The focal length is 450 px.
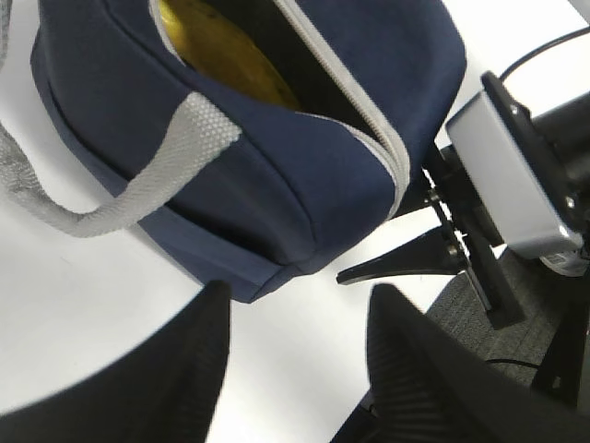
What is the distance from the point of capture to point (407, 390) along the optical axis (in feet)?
0.318

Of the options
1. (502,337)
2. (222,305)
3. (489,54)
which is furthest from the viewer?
(502,337)

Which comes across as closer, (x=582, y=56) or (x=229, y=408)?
(x=229, y=408)

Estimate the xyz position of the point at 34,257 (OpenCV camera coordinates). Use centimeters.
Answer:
(-18.5, 3.7, 32.6)

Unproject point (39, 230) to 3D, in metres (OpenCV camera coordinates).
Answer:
(-0.185, 0.017, 0.330)

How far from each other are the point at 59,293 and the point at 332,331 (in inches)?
8.13

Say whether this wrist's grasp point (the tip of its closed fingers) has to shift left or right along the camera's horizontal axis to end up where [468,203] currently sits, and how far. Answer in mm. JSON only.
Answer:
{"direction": "right", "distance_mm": 91}

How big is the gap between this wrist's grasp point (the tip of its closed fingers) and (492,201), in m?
0.133

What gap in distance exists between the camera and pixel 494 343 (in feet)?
3.709

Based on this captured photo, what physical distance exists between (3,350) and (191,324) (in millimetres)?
280

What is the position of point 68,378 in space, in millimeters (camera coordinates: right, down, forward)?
(-155, 118, 314)

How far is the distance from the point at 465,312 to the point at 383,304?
44.07 inches

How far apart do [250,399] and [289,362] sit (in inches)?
1.56

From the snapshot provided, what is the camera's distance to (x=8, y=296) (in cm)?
31.6

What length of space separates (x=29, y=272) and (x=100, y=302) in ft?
0.171

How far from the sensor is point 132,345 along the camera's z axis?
1.081ft

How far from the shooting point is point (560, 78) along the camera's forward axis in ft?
1.644

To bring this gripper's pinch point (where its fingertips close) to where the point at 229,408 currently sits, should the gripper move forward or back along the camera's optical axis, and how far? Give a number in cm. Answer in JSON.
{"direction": "forward", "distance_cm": 21.6}

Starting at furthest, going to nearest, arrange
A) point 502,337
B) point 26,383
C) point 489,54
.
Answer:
point 502,337, point 489,54, point 26,383

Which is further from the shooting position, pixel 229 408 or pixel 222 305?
pixel 229 408

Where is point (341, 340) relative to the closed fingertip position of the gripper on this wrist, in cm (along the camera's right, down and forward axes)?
(3.5, 7.4, 25.1)

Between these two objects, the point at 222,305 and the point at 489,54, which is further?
the point at 489,54

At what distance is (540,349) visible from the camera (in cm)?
116.1

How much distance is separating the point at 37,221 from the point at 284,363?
8.31 inches

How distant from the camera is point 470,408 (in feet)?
0.223

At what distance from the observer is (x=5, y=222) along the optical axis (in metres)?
0.326

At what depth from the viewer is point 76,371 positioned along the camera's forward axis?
0.316m
